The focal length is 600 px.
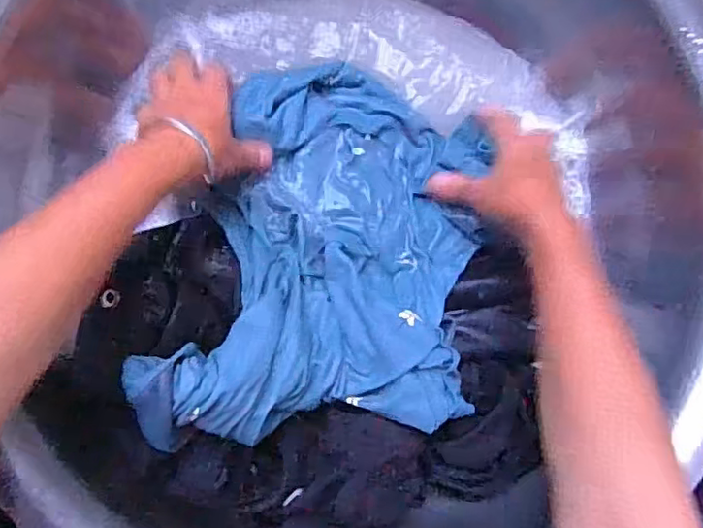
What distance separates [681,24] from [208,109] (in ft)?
1.134

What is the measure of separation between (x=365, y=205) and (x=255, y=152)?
0.100 meters

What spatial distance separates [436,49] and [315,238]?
8.19 inches

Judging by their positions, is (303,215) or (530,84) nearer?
(303,215)

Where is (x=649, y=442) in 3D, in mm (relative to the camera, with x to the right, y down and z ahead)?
(160, 96, 331)

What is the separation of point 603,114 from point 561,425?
0.304 m

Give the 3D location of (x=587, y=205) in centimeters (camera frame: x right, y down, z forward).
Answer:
(20.9, -5.2, 54.2)

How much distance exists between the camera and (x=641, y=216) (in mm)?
510

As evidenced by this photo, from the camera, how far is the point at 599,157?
0.542 meters

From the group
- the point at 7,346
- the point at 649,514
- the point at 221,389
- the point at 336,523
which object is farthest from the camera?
the point at 336,523

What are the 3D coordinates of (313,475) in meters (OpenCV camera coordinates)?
(-0.028, 0.153, 0.434)

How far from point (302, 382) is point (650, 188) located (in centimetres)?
32.7

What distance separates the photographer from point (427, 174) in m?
0.522

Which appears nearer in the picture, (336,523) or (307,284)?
(336,523)

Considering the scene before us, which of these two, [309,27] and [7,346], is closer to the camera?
[7,346]

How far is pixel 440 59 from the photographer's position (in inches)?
21.19

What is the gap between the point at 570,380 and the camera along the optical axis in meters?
0.364

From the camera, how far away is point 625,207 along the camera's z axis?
523 mm

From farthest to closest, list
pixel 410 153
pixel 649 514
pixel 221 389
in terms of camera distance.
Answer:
pixel 410 153 > pixel 221 389 > pixel 649 514

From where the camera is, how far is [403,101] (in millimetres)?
529

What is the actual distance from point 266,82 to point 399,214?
0.514ft

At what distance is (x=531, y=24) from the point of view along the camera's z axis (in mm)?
543

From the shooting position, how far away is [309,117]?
19.76 inches
